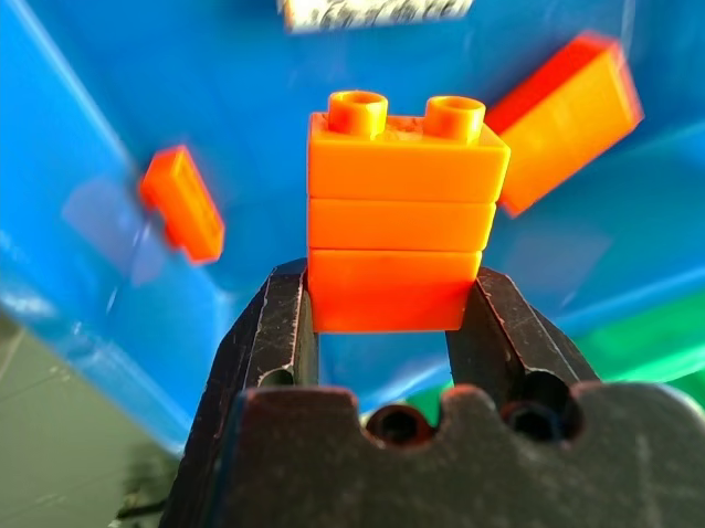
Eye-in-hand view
how far away is the orange brick @ [399, 226] from the camera in this shot
In cm, please.
Answer: Somewhere near 8.0 centimeters.
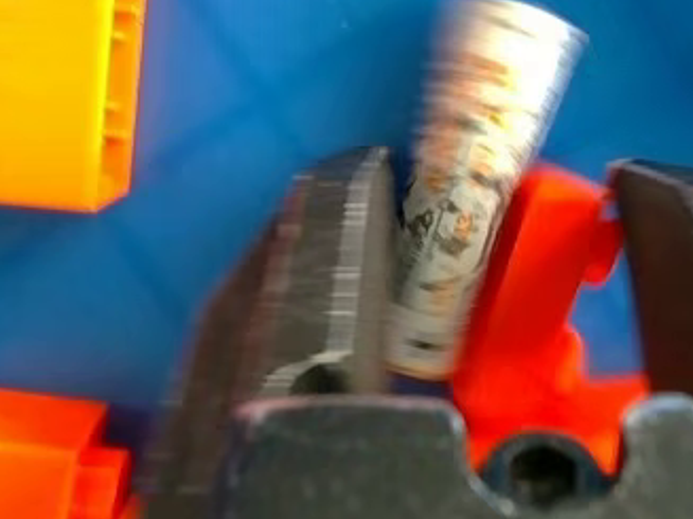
how far away is the silver battery @ [467, 174] from the camera in this shot
In cm, please.
Answer: Somewhere near 9.5 centimeters.
